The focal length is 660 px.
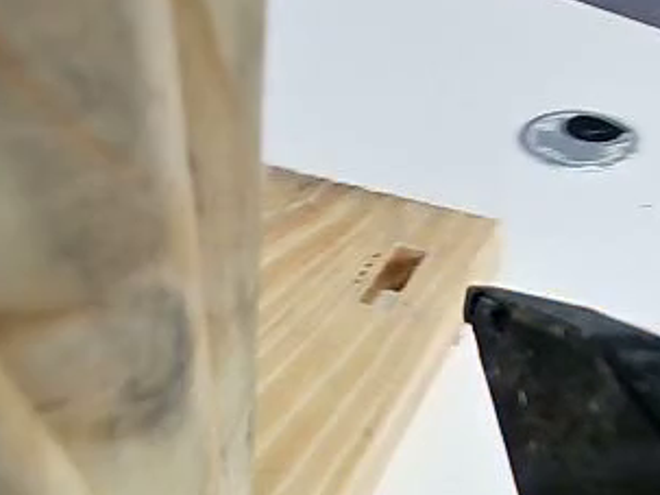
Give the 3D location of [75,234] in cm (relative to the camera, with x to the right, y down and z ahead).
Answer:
(-2.1, -0.1, 5.3)

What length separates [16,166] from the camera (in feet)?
0.158

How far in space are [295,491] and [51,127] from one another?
14.5 cm

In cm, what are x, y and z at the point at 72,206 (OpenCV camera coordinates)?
(-2.1, -0.3, 5.2)

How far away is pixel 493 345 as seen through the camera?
96mm

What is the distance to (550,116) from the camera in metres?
0.380

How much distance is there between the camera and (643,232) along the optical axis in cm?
31.1

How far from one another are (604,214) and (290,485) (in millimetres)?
216

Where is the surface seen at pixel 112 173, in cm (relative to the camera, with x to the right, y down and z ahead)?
(-1.8, -0.6, 5.3)

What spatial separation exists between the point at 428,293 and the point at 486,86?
0.224m

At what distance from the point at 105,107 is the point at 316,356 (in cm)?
16.5

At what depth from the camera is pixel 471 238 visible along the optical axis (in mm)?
250

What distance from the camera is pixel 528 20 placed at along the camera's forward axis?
0.461 meters

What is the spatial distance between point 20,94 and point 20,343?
0.083 ft

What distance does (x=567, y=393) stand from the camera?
7.9cm

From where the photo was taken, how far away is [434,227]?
25.5 centimetres

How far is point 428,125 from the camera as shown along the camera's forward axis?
0.390m
